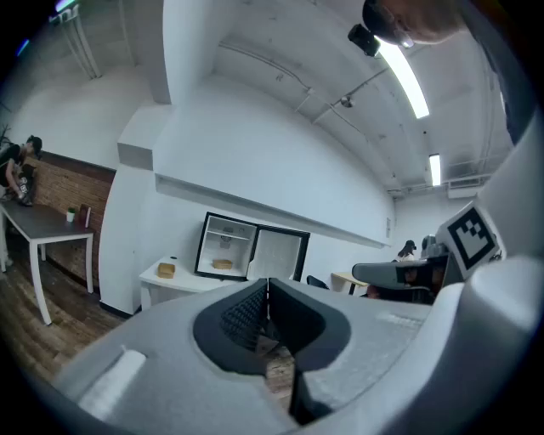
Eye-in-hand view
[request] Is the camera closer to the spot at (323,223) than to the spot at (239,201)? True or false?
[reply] false
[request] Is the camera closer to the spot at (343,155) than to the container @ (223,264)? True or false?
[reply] false
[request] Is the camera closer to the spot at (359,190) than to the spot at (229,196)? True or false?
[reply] false
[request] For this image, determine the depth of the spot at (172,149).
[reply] 0.96 meters
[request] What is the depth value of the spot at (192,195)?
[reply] 1.18 meters
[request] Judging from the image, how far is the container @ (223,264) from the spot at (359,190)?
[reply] 2.68 meters
